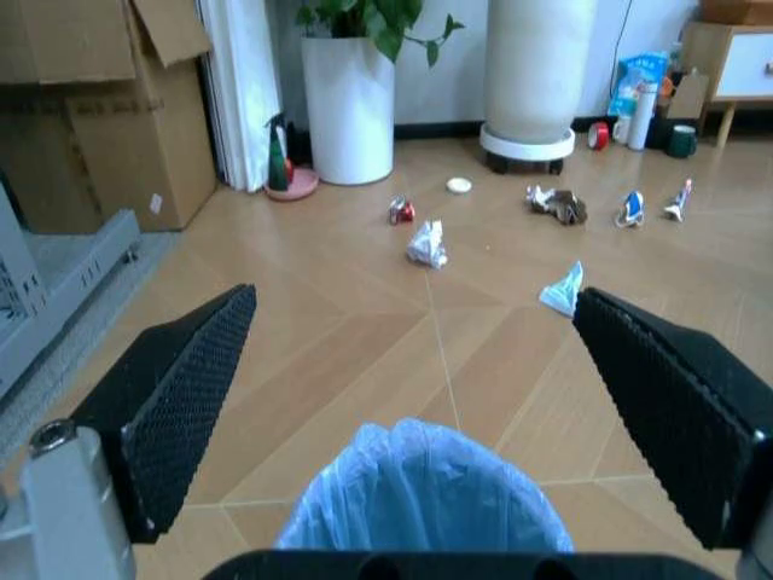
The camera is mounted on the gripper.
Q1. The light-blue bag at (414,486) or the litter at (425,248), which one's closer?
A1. Going with the light-blue bag.

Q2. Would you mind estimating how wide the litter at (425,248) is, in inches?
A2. I'd estimate 3.9in.

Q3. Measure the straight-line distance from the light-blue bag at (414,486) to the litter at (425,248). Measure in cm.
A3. approx 77.1cm

